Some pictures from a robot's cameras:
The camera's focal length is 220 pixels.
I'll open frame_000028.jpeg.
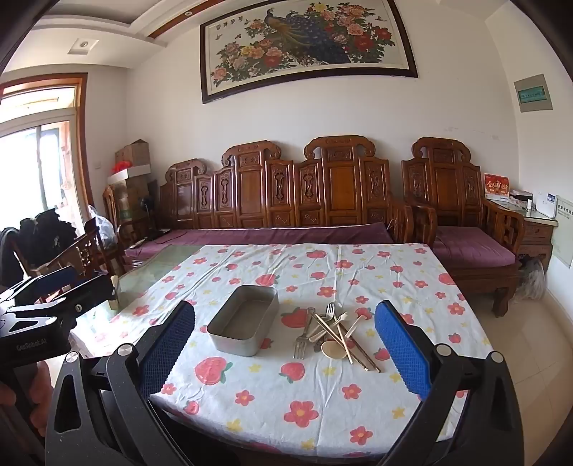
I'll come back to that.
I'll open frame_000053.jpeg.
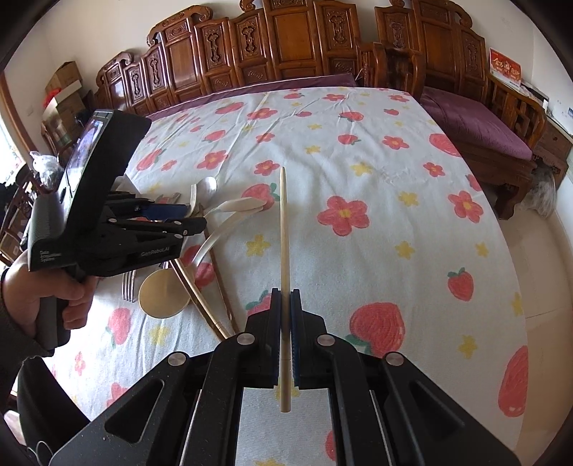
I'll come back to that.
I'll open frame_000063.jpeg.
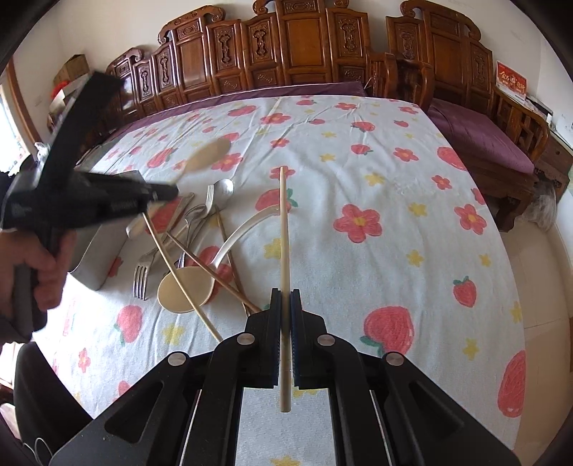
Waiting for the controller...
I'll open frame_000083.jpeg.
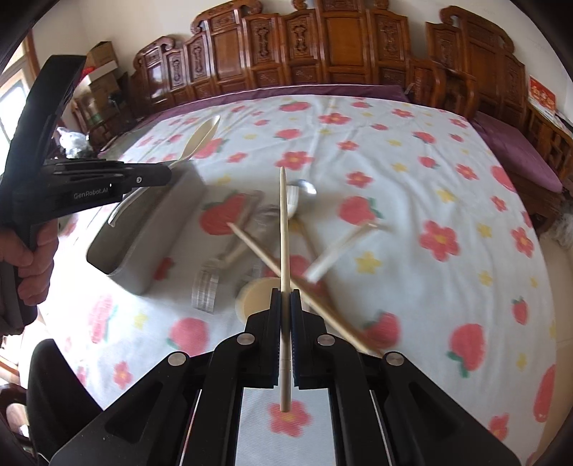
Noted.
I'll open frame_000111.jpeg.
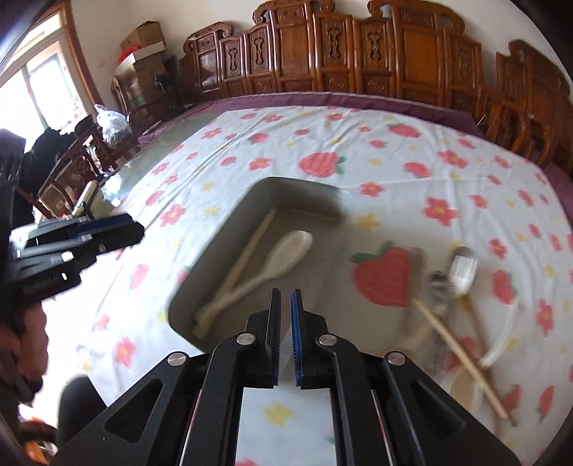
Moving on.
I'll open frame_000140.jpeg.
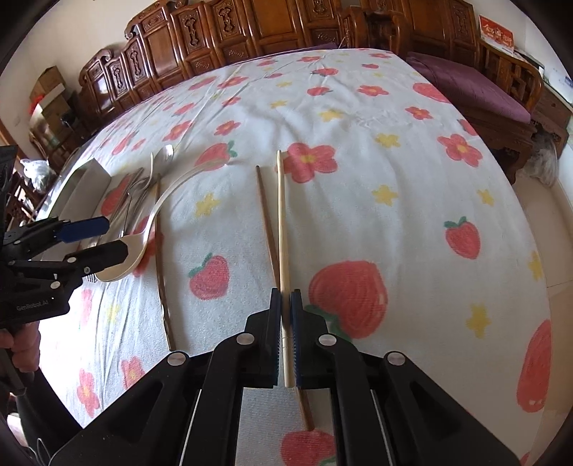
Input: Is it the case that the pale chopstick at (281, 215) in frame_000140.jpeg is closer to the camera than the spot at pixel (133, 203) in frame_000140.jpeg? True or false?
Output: true
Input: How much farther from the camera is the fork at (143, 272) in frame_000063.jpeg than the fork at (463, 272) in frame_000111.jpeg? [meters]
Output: 0.04
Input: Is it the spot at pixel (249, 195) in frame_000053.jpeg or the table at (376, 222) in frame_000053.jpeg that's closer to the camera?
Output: table at (376, 222) in frame_000053.jpeg
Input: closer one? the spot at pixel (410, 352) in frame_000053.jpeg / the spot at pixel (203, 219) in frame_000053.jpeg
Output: spot at pixel (410, 352) in frame_000053.jpeg
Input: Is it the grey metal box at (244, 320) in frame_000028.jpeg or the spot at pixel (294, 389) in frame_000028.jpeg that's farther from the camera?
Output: grey metal box at (244, 320) in frame_000028.jpeg
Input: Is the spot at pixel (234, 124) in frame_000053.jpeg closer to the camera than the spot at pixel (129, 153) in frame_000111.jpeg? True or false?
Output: true
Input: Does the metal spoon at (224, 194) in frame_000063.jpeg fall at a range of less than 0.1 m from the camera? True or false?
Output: false
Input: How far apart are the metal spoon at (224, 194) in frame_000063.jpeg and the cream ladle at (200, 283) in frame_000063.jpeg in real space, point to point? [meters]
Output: 0.13
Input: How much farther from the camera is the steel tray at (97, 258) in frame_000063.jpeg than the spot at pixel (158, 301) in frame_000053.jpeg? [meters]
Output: 0.04
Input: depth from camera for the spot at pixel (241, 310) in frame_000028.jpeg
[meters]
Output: 0.59
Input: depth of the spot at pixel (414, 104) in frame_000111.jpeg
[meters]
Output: 0.78
